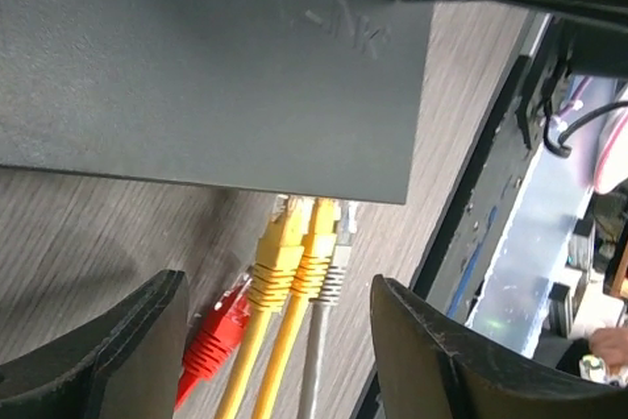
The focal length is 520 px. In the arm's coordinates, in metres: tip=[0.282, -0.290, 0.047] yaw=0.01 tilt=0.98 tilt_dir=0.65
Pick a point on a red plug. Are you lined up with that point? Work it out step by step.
Red plug: pixel (212, 343)
Going straight down, the gripper lands at: (259, 276)
Gap right in the picture: about -0.002 m
Gap up in the picture: about -0.031 m
Picture right, in the arm's axes = (cos(yaw), sin(yaw)) = (cos(0.01), sin(0.01)) = (1.000, 0.010)
Picture up, in the arm's axes = (-sin(yaw), cos(yaw)) = (-0.010, 1.000)
Move = gap right * picture right + gap up * picture up = -0.002 * (1.000, 0.010) + (-0.031) * (-0.010, 1.000) = (-0.002, -0.031) m
Target = tip + move = (0.282, -0.290) + (-0.002, -0.031) = (0.280, -0.321) m
Distance to move = sqrt((-0.002)^2 + (-0.031)^2) = 0.031 m
Lined up (within 0.02 m)? 0.031 >= 0.02, so no
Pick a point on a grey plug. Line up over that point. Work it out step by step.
Grey plug: pixel (331, 277)
Going straight down, the gripper lands at: (259, 276)
Gap right in the picture: about 0.030 m
Gap up in the picture: about -0.010 m
Picture right, in the arm's axes = (cos(yaw), sin(yaw)) = (cos(0.01), sin(0.01)) = (1.000, 0.010)
Picture up, in the arm's axes = (-sin(yaw), cos(yaw)) = (-0.010, 1.000)
Move = gap right * picture right + gap up * picture up = 0.030 * (1.000, 0.010) + (-0.010) * (-0.010, 1.000) = (0.030, -0.010) m
Target = tip + move = (0.282, -0.290) + (0.030, -0.010) = (0.312, -0.300) m
Distance to move = sqrt(0.030^2 + (-0.010)^2) = 0.032 m
Lined up already (within 0.02 m)? 0.032 >= 0.02, so no
